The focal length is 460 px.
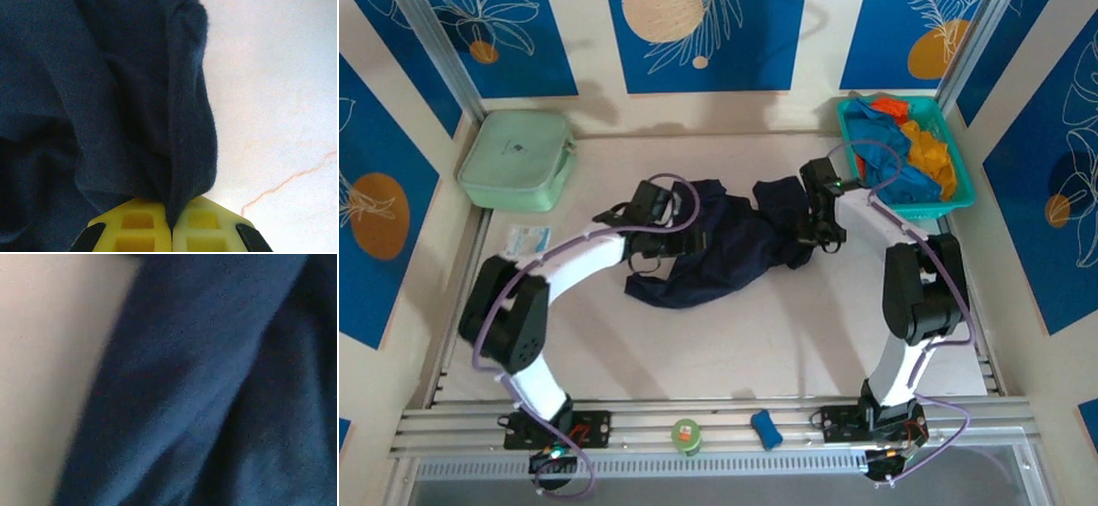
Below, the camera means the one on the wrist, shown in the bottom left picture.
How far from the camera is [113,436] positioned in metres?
0.15

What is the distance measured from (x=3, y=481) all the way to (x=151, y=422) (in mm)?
56

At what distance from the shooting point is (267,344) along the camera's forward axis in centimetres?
17.3

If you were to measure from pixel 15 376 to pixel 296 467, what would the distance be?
0.351 ft

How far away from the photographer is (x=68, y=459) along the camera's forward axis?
154 mm

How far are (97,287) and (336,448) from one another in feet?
0.36

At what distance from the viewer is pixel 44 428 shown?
164 mm

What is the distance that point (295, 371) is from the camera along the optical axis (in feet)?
0.56

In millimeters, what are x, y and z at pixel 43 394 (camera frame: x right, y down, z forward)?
(-44, 5, 163)

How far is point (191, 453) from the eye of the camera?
0.16 metres

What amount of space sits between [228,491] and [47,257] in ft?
0.35

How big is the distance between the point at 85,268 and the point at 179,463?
0.08 metres

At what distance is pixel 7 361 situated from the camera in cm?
15.7

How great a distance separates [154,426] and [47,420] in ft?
0.13

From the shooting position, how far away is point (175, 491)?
161mm

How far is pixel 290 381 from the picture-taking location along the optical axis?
172mm

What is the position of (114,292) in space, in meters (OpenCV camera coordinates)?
(-0.020, -0.033, 0.168)

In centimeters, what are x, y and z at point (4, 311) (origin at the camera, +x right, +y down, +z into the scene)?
(-5.6, -2.3, 15.5)
